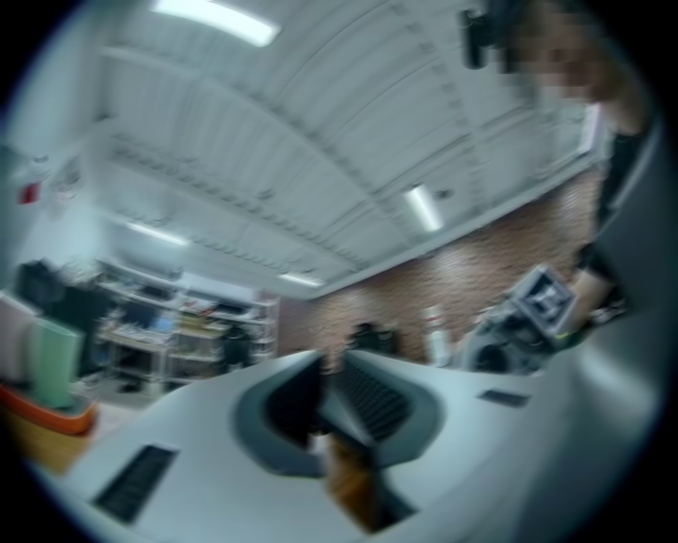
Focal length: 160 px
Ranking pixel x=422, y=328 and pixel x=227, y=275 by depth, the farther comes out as pixel x=227, y=275.
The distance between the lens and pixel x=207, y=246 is 2.78 m.
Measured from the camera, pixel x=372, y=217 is 2.72 m away.
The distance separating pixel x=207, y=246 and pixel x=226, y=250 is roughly 0.42 m.
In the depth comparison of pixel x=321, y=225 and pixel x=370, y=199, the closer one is pixel x=370, y=199.
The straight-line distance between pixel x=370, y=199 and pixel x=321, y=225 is 1.00 m.
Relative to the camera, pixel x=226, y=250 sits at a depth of 3.07 m.
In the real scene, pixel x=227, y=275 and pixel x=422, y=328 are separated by 4.62 m, point to point.
